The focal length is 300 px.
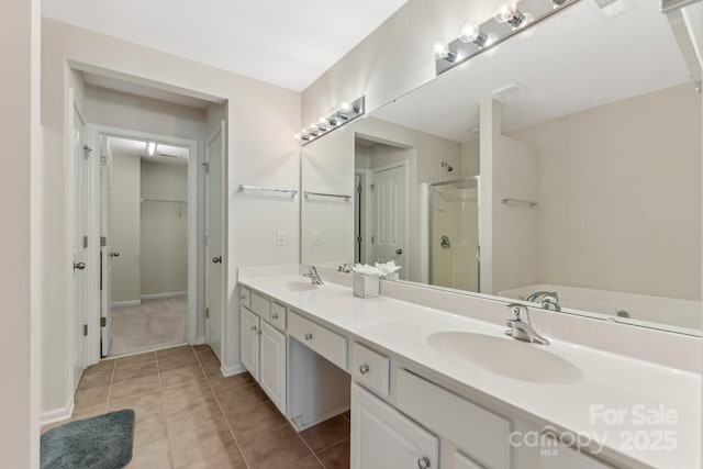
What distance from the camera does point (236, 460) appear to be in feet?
5.00

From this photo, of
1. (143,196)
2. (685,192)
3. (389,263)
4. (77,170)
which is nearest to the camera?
(685,192)

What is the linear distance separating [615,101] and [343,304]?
1.34 meters

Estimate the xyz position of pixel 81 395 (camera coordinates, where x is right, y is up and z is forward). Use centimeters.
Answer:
(-189, -113, 211)

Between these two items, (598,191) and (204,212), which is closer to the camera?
(598,191)

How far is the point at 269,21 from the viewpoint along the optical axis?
1835 mm

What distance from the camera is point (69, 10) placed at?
1.78 meters

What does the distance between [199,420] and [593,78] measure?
8.41 feet

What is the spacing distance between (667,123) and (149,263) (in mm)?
6187

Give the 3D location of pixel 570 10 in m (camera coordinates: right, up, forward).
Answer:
(0.75, 0.77, 1.03)

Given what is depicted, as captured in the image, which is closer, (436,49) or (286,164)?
(436,49)

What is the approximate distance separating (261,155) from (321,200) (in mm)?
635

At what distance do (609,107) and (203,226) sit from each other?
321cm

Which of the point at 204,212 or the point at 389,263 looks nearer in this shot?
the point at 389,263

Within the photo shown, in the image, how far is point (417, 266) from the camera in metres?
1.64

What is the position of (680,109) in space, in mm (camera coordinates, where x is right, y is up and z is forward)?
(921, 351, 844)

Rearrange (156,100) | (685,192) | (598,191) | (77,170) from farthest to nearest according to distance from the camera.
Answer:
(156,100), (77,170), (598,191), (685,192)

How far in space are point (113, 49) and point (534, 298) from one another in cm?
288

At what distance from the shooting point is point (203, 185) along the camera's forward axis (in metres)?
3.12

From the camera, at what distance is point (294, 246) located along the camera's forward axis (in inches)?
106

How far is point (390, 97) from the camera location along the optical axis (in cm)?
180

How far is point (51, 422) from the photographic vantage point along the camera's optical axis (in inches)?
71.8

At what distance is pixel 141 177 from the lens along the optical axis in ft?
16.5
